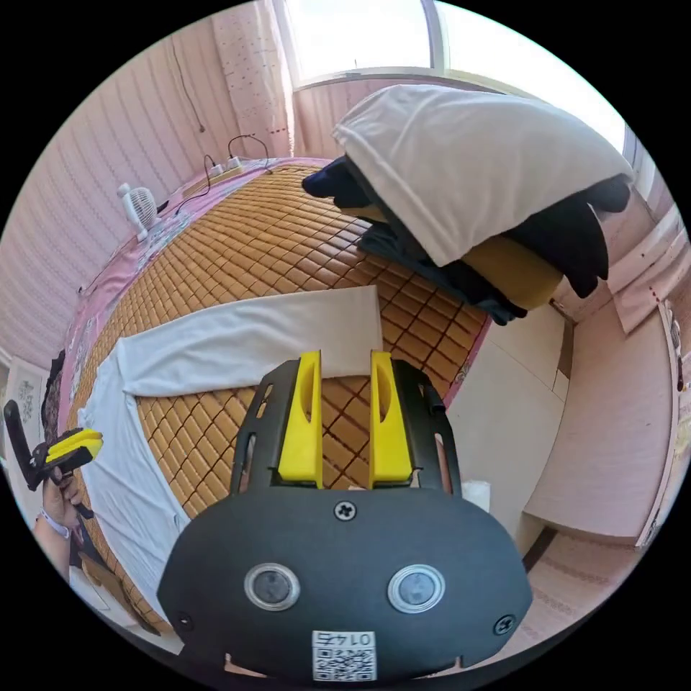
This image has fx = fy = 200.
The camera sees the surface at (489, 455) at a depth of 0.694m.
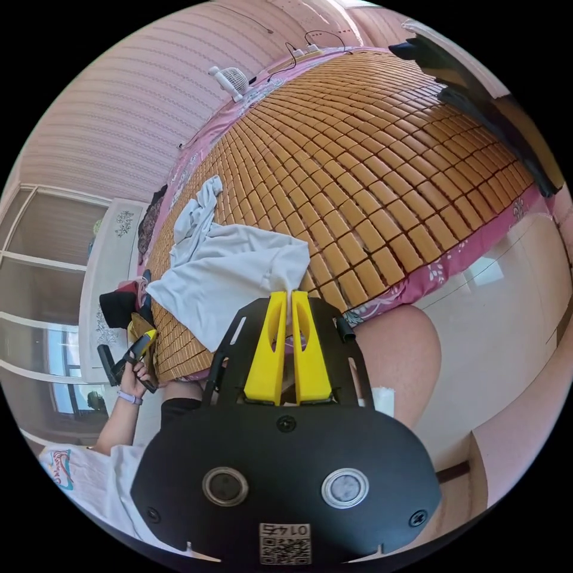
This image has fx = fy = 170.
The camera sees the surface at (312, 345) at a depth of 0.076m.
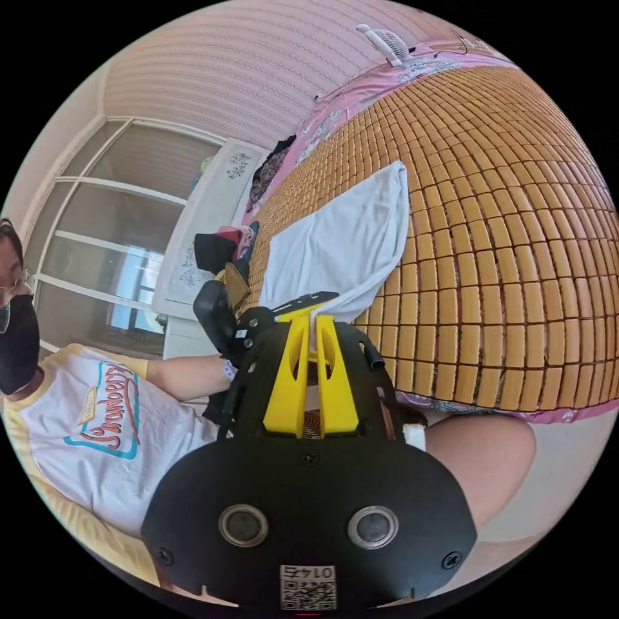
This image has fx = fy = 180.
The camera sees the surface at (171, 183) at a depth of 1.111m.
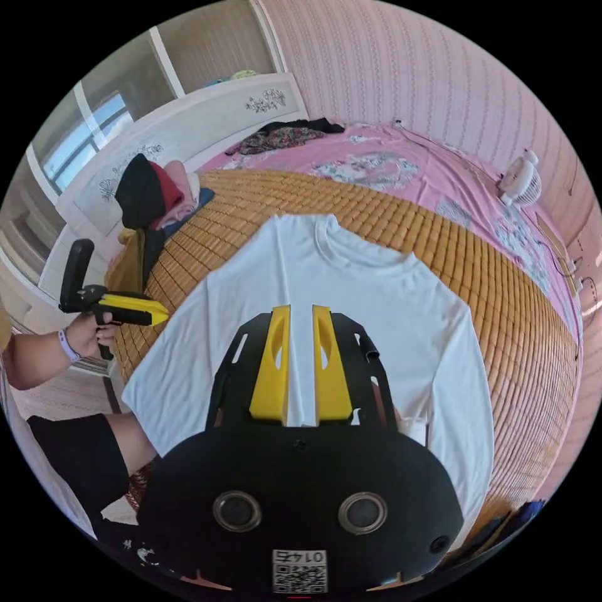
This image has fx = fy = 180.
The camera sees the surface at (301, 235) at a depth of 0.342m.
